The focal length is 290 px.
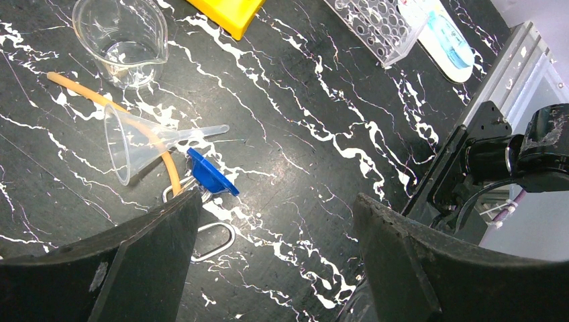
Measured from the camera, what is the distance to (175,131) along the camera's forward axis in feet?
0.839

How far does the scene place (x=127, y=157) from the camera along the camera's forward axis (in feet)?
0.802

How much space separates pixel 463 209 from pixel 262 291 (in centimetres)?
27.7

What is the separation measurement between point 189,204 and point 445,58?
0.426 meters

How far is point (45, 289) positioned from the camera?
0.172ft

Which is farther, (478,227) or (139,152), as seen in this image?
(478,227)

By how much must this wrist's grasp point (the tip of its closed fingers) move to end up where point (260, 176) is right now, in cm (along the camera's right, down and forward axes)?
(-1.7, -0.5, 14.8)

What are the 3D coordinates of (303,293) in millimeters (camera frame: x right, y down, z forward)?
(26, 137, 306)

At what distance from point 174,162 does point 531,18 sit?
61.5 centimetres

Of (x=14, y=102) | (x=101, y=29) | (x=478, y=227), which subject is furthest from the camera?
(x=478, y=227)

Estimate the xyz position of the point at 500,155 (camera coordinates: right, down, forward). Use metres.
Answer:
(0.273, -0.011, 0.354)

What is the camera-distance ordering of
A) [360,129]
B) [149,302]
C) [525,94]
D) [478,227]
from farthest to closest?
1. [525,94]
2. [478,227]
3. [360,129]
4. [149,302]

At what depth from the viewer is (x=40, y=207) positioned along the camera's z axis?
0.227m

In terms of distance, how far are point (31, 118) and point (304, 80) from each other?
0.254 m

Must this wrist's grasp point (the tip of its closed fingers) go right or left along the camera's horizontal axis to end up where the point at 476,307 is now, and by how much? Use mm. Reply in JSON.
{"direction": "right", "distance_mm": 42}

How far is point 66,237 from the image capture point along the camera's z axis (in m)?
0.232

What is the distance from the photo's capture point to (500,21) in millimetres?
472

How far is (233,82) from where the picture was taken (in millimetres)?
294

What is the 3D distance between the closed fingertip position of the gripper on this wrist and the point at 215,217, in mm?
145

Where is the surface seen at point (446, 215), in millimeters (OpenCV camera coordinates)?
(221, 69, 381)

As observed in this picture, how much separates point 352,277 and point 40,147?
326mm

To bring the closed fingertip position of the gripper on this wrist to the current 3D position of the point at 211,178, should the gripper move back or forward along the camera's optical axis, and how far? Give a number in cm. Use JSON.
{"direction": "forward", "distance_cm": 8.2}

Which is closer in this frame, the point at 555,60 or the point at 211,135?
the point at 211,135

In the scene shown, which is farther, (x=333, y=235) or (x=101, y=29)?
(x=333, y=235)

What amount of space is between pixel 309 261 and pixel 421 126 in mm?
234

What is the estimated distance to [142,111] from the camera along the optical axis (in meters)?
0.261

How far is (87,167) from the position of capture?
0.792 ft
